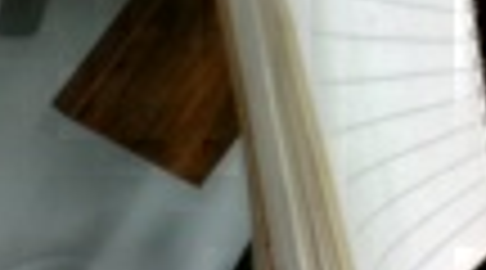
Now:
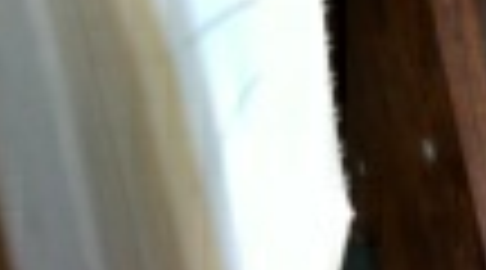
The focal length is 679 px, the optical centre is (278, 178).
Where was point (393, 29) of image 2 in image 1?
out of view
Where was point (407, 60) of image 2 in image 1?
out of view
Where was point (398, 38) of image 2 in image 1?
out of view
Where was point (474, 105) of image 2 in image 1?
out of view
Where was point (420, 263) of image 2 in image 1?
out of view
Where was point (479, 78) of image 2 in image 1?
out of view
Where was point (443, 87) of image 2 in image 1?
out of view
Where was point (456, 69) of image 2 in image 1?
out of view
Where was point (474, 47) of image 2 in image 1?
out of view
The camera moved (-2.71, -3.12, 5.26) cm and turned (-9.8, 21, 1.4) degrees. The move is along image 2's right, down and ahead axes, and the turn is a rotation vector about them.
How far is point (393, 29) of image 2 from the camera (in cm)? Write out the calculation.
Match in image 1: out of view, so can't triangulate
Estimated depth ~ 23.3 cm
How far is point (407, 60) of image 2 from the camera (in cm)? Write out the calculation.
Match in image 1: out of view, so can't triangulate
Estimated depth ~ 22.6 cm
